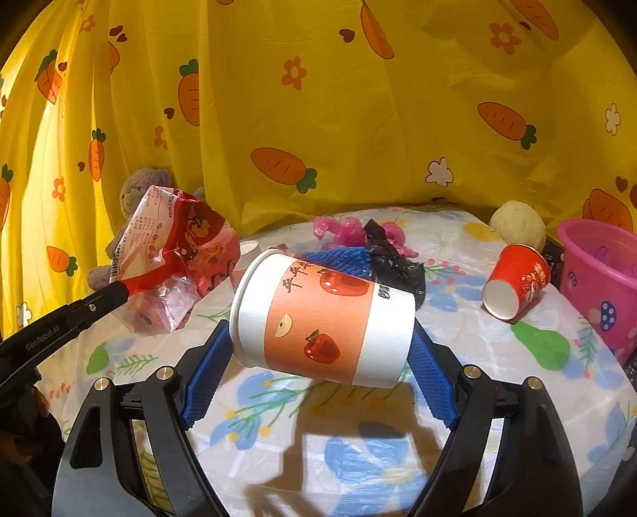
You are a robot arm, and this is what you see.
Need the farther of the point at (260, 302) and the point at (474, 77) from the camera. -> the point at (474, 77)
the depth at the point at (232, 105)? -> ~17.6 in
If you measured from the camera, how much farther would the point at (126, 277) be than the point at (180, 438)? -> ~4.4 in
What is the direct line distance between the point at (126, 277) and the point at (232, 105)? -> ~18.3 in
